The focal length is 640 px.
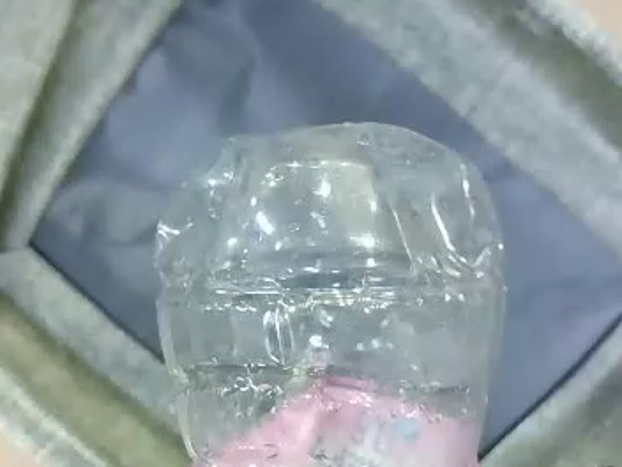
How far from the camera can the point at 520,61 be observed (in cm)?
21.8

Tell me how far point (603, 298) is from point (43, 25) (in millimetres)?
232

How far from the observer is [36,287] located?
0.271 meters

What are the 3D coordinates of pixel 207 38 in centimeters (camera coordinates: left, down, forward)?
(4.0, -7.8, 24.7)

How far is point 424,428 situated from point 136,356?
0.684ft

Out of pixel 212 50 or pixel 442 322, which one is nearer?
pixel 442 322

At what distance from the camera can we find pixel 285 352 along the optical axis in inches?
3.43

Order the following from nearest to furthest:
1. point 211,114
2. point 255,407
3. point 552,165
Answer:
point 255,407 → point 552,165 → point 211,114

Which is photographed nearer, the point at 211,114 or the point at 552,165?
the point at 552,165

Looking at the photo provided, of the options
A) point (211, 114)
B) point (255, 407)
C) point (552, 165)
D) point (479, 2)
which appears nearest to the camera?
point (255, 407)

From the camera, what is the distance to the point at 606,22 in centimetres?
22.9

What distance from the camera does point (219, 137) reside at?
25.2cm

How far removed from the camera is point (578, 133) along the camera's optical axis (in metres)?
0.222

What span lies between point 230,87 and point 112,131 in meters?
0.054

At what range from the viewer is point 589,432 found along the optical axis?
0.778 feet

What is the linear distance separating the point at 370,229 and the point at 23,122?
188 millimetres

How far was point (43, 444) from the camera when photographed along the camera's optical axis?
21.7 centimetres

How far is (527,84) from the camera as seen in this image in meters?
0.222

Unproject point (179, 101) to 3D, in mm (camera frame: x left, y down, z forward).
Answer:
(52, -53, 253)

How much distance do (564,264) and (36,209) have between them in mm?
221

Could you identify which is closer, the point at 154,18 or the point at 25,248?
the point at 154,18

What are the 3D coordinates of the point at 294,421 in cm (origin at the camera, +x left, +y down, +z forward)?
(0.2, 2.5, 8.4)

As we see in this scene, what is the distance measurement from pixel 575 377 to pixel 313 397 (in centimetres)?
19.0
